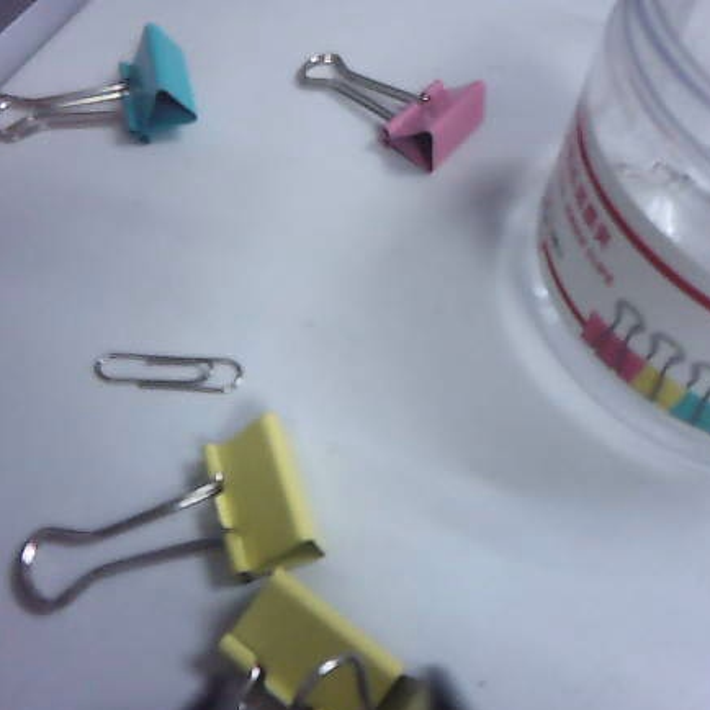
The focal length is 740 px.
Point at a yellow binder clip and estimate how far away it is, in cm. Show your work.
Position in the image: (254, 483)
Endpoints: (15, 568), (302, 483)
Size in the image = sqrt((302 - 15)^2 + (568 - 483)^2) = 299 px
Physical size ≈ 5.0 cm
Depth = focal length * physical size / size in the image = 740 * 5.0 / 299 = 12.4 cm
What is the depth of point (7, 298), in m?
0.153
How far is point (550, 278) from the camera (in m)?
0.154
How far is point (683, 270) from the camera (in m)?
0.119
